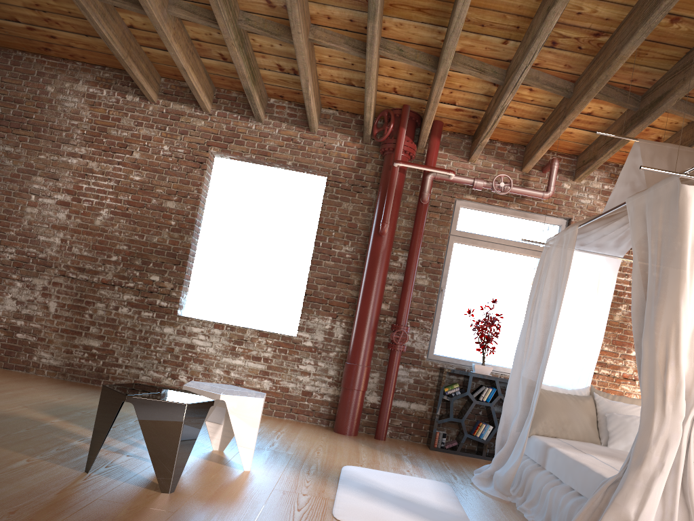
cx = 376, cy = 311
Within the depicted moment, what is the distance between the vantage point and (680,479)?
2901 mm

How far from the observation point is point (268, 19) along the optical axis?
4953mm

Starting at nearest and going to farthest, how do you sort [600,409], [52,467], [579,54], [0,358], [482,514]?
[52,467] < [482,514] < [579,54] < [600,409] < [0,358]

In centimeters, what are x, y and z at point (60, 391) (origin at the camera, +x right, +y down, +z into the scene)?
(-297, 74, 563)

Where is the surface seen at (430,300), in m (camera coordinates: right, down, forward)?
(0.57, -0.13, 6.45)

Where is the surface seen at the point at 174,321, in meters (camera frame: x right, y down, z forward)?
(-2.16, 0.10, 6.37)

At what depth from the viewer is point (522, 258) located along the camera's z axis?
259 inches

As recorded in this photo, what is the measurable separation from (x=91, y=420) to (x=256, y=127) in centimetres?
350

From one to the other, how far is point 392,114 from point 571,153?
2.03 meters

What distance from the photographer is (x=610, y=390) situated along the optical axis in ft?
21.2

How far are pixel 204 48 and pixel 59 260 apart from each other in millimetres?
2696

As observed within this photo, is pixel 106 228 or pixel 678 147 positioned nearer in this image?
pixel 678 147

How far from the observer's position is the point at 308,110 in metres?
5.94

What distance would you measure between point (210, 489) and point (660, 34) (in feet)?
14.0

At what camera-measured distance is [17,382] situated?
568 cm

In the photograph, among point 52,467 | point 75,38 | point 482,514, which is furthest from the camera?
point 75,38

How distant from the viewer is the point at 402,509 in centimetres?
368

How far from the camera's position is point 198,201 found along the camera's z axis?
643cm

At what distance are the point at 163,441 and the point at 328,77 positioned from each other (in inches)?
157

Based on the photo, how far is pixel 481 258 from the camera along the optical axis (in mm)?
6577

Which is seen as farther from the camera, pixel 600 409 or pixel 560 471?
pixel 600 409

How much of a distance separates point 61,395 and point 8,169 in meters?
2.69

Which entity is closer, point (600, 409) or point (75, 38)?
point (600, 409)
